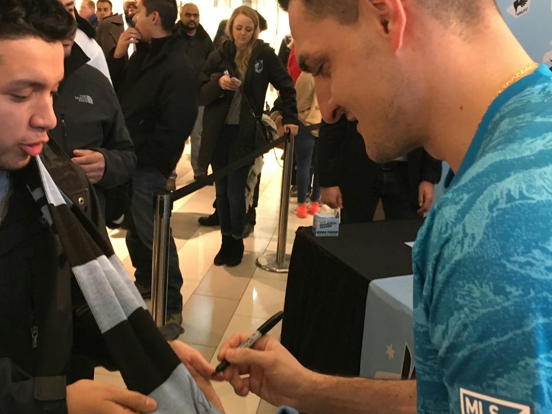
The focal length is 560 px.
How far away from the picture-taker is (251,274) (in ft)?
14.0

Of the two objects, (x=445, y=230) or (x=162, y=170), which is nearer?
(x=445, y=230)

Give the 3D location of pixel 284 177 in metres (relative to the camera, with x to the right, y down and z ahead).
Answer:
(0.06, -0.24, 4.40)

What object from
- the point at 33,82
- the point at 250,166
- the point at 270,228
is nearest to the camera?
the point at 33,82

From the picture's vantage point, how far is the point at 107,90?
241 cm

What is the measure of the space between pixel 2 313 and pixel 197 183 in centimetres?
145

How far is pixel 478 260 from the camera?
0.60 meters

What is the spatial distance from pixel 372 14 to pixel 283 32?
1118cm

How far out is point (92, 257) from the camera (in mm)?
1148

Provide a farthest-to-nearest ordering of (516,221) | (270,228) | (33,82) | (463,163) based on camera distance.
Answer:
(270,228) → (33,82) → (463,163) → (516,221)

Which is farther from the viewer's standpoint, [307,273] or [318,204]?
[318,204]

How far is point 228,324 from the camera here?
3.48m

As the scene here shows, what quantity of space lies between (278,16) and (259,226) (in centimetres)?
757

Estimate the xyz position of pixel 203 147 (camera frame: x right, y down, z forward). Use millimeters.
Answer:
(-577, -471, 4406)

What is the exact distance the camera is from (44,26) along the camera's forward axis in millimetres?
1095

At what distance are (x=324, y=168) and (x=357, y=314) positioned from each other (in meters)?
1.22

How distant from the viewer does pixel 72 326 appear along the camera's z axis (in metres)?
1.25

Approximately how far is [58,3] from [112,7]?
308 inches

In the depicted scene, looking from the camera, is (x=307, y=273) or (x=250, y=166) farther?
(x=250, y=166)

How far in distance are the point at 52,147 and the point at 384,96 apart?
877mm

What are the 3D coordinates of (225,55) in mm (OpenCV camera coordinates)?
(-401, -1202, 4373)

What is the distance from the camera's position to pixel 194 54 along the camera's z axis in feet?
19.1

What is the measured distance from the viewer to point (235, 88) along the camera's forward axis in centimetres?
425
